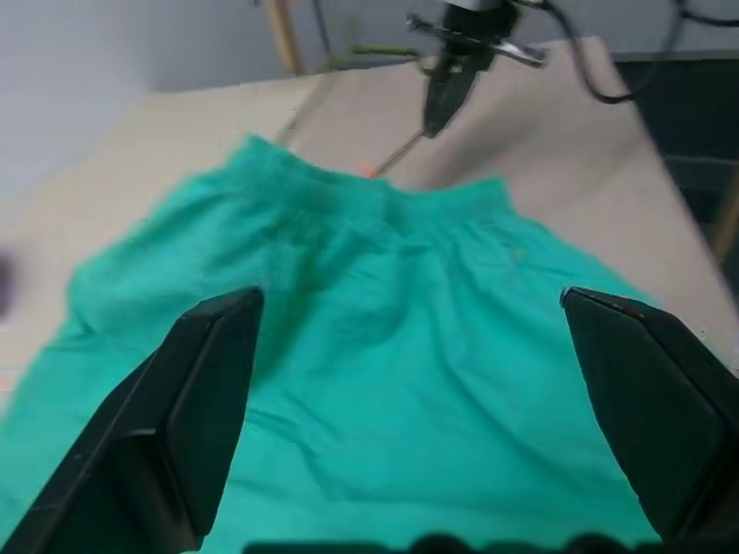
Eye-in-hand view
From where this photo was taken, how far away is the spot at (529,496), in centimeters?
Relative to the camera, the spot at (529,496) sits at a depth of 20.6 centimeters.
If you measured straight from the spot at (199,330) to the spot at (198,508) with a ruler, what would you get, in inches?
The distance from the spot at (199,330) to the spot at (198,508) is 1.1 inches.
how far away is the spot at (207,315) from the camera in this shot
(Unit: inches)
The range from the camera to the spot at (207,315) is 3.1 inches.
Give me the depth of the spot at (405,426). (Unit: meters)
Looking through the camera, the spot at (405,426) is about 0.246 meters away.
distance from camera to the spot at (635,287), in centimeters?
The estimated depth of the spot at (635,287) from the camera is 29.0 centimeters.
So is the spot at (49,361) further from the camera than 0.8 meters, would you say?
No
